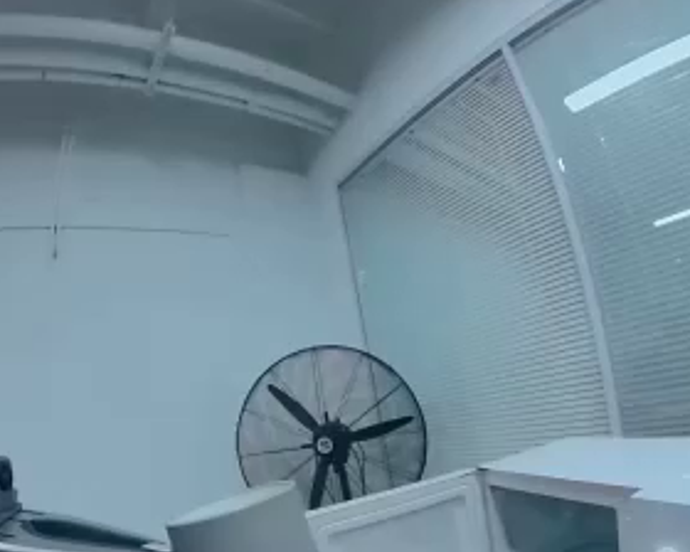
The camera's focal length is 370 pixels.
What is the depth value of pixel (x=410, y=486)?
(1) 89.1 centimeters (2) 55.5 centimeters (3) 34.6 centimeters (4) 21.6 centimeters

2

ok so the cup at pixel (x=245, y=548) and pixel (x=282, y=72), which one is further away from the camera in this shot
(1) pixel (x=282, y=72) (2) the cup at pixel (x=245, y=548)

1

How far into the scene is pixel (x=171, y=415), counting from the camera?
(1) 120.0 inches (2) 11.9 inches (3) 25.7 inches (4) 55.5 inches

4

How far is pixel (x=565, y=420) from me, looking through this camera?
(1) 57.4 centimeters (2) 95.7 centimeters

2

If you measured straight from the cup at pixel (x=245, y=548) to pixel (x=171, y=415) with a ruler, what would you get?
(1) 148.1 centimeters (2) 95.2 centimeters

1

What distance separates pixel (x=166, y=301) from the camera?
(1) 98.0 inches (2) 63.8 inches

2

